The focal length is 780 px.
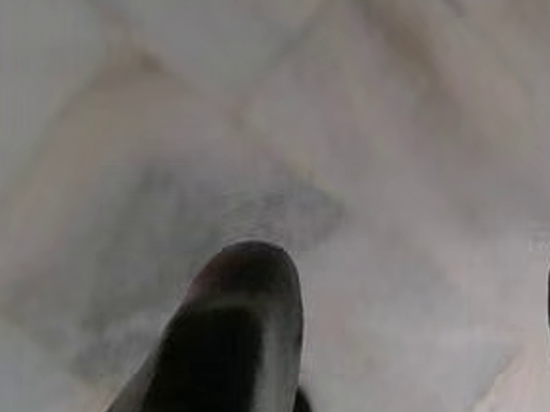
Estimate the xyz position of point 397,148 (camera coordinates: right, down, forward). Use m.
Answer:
(0.110, -0.051, 0.684)

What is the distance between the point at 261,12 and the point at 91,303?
0.303m

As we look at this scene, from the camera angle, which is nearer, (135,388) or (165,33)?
(135,388)

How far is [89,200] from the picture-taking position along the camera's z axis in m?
0.704

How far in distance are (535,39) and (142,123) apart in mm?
366

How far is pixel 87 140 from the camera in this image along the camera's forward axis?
0.713 metres

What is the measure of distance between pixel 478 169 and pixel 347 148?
117 mm

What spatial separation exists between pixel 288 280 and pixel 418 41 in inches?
25.10

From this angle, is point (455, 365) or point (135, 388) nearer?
point (135, 388)

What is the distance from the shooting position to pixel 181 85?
714 mm

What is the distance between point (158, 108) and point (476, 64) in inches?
11.46

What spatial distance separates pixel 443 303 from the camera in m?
0.654

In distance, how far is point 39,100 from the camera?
28.49 inches

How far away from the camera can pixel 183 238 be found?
27.17 inches

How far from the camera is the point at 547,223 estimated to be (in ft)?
2.154

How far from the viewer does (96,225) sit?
0.700 m

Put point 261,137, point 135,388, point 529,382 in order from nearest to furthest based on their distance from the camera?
1. point 135,388
2. point 529,382
3. point 261,137

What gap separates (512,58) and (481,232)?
0.539ft

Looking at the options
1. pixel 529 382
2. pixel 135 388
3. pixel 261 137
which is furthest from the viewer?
pixel 261 137

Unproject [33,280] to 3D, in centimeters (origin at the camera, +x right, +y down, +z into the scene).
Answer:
(-20.9, 6.6, 69.7)

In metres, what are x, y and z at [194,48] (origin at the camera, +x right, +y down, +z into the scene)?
(-0.072, -0.143, 0.719)

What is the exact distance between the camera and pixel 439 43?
69.8cm

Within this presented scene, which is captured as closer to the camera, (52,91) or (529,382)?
(529,382)
